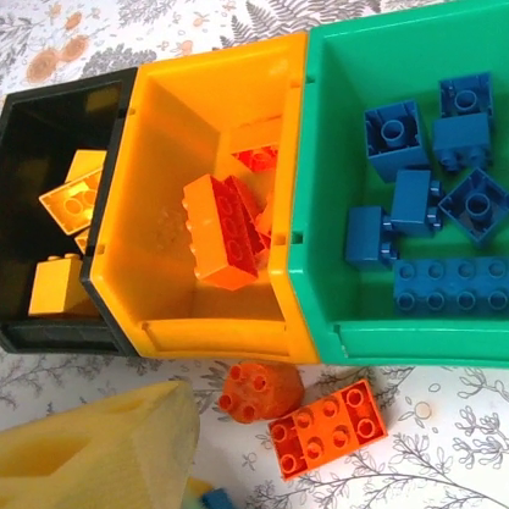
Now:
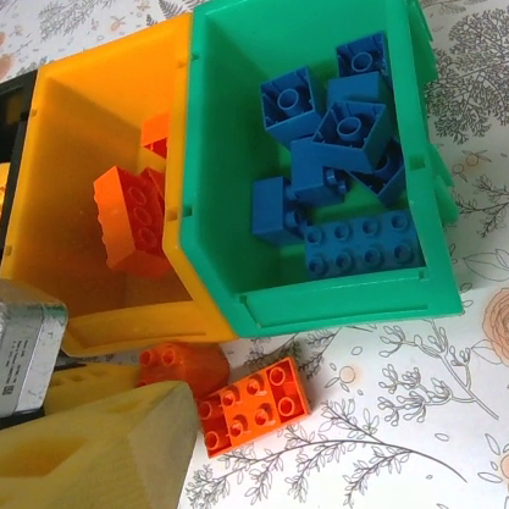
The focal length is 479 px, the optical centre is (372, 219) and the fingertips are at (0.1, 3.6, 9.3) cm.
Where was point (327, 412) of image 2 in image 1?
[398, 445]
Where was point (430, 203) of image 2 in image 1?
out of view
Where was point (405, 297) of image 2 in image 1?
[504, 348]
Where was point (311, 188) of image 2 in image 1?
[410, 223]
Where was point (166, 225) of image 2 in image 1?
[273, 248]
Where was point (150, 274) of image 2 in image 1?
[231, 286]
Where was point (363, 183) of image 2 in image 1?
[460, 224]
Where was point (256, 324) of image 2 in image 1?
[344, 353]
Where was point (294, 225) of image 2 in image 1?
[388, 257]
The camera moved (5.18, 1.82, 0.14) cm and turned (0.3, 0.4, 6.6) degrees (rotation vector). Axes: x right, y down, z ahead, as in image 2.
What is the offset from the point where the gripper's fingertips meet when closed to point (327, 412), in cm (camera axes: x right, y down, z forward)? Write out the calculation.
Same point in image 1: (398, 445)
Lens distortion: small
With the camera's turn undone = (398, 445) rotated by (-0.3, -0.4, -6.6) degrees = (421, 444)
Disparity in x = 421 - 327 = 94 px
Pixels from centre = 421 - 372 = 49 px
Depth = (focal length * move right - pixels from centre * move ahead) / disparity = (479 * 5.18 - 49 * 0.14) / 94 = (2481.22 - 6.86) / 94 = 2474.36 / 94 = 26.3 cm
Right of the camera = (x - centre x) * depth / focal length = (327 - 372) * 26.3 / 479 = -2.5 cm
Down from the camera = (y - centre y) * depth / focal length = (412 - 219) * 26.3 / 479 = 10.6 cm
Offset = (right, down, depth) - fingertips = (-2.5, 10.6, 26.3) - (0.1, 3.6, 9.3) = (-2.6, 7.0, 17.0) cm
Would the fingertips close on that exact spot? no
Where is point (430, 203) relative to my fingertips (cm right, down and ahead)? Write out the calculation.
Same point in image 1: out of view, so can't triangulate
Depth by eye ~ 18.9 cm
Right of the camera = (x - centre x) * depth / focal length = (430 - 372) * 18.9 / 479 = 2.3 cm
Down from the camera = (y - centre y) * depth / focal length = (203 - 219) * 18.9 / 479 = -0.6 cm
Offset = (right, down, depth) - fingertips = (2.3, -0.6, 18.9) - (0.1, 3.6, 9.3) = (2.2, -4.2, 9.6) cm
Would the fingertips close on that exact spot? no
